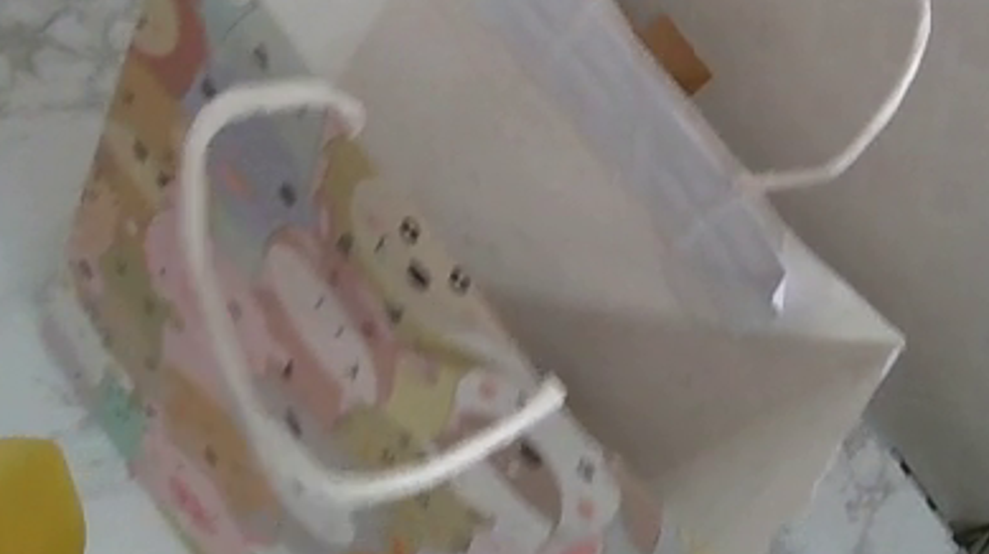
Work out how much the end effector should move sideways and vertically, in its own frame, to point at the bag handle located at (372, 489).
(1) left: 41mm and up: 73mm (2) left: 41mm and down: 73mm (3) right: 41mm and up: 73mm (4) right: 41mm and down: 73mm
2
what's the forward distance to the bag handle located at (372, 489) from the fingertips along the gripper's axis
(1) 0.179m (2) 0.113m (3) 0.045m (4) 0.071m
4
